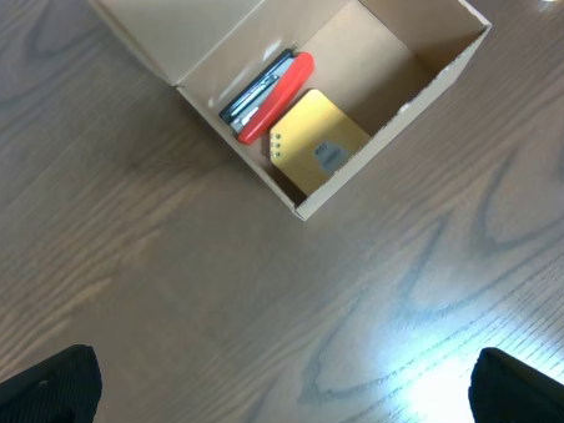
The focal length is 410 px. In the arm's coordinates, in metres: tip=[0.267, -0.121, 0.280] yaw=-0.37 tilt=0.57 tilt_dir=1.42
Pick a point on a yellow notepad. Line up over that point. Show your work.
Yellow notepad: pixel (318, 137)
Going straight down, the gripper lands at: (322, 291)
Offset right in the image ≈ -0.003 m
Offset up in the image ≈ 0.143 m
Image right, in the arm's axes = (cos(yaw), sin(yaw)) = (cos(-0.37), sin(-0.37)) = (0.932, -0.362)
Image up, in the arm's axes = (-sin(yaw), cos(yaw)) = (0.362, 0.932)
Move = offset right × image right + offset up × image up = -0.003 × (0.932, -0.362) + 0.143 × (0.362, 0.932) = (0.049, 0.134) m
Target = tip + move = (0.267, -0.121) + (0.049, 0.134) = (0.316, 0.013) m
Distance to move = √(0.049² + 0.134²) = 0.143 m
Lined up before the move (within 0.02 m)? 0.143 ≥ 0.02, so no
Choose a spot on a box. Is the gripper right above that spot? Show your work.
Box: pixel (393, 48)
Going straight down, the gripper lands at: (322, 291)
Offset right in the image ≈ 0.069 m
Offset up in the image ≈ 0.234 m
Image right, in the arm's axes = (cos(yaw), sin(yaw)) = (cos(-0.37), sin(-0.37)) = (0.932, -0.362)
Image up, in the arm's axes = (-sin(yaw), cos(yaw)) = (0.362, 0.932)
Move = offset right × image right + offset up × image up = 0.069 × (0.932, -0.362) + 0.234 × (0.362, 0.932) = (0.149, 0.193) m
Target = tip + move = (0.267, -0.121) + (0.149, 0.193) = (0.416, 0.072) m
Distance to move = √(0.149² + 0.193²) = 0.244 m
Lined up (within 0.02 m)? 0.244 ≥ 0.02, so no
